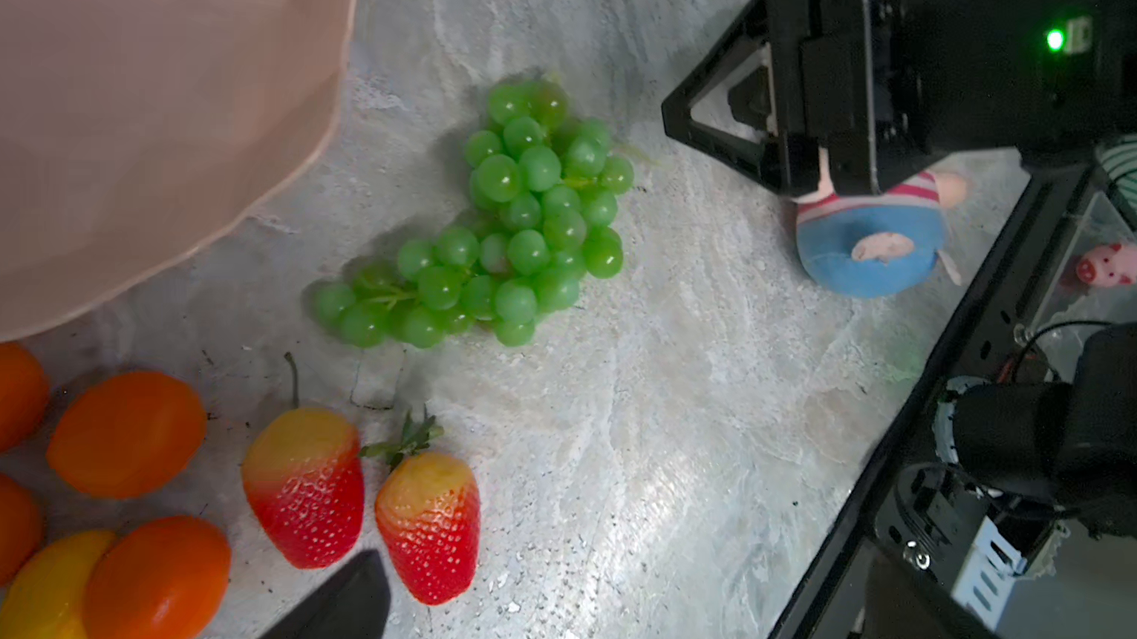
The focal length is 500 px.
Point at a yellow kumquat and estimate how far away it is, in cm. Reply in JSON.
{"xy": [52, 594], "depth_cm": 16.9}
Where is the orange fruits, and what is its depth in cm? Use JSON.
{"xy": [126, 433], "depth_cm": 17.5}
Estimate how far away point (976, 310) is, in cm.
37.0
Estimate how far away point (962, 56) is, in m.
0.143
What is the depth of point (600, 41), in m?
0.309
